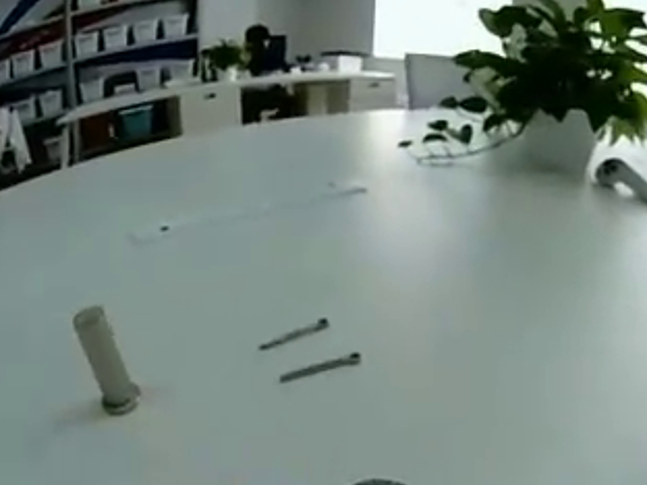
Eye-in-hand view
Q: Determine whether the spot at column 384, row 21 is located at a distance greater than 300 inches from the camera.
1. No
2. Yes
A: 1
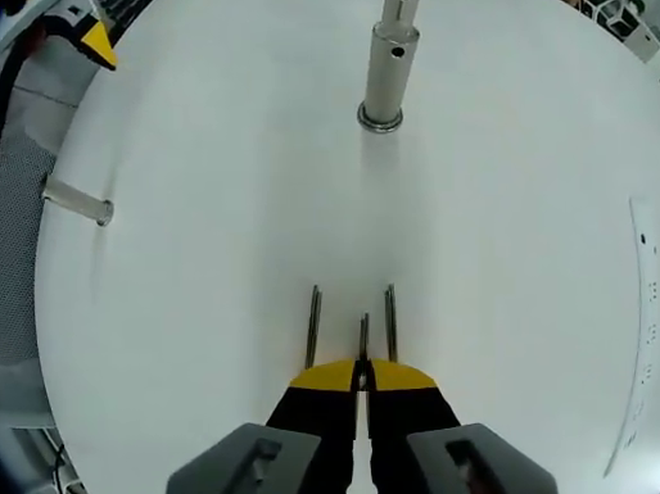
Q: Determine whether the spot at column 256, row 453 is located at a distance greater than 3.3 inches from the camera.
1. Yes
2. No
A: 2
